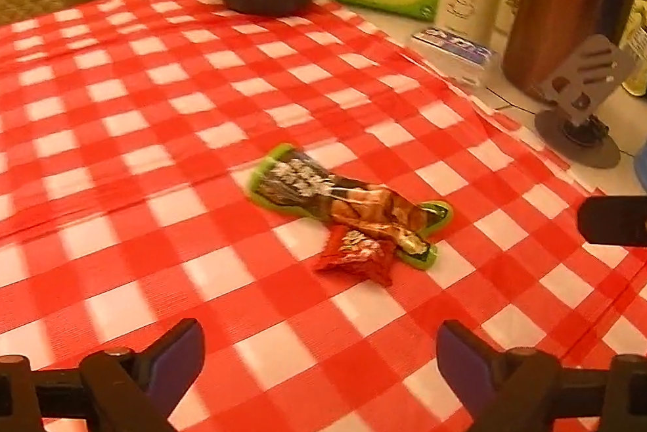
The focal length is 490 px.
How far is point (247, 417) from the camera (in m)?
0.194
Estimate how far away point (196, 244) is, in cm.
26.2
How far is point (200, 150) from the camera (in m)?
0.322
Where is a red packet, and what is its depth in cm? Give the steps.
Position in the image: (355, 253)
Edges: (325, 246), (391, 262)
Apparent size = √((391 - 325)² + (262 - 246)²) = 68 px
Real size ≈ 3.7 cm
Distance from the camera = focal length × real size / apparent size = 490 × 3.7 / 68 = 26.7 cm
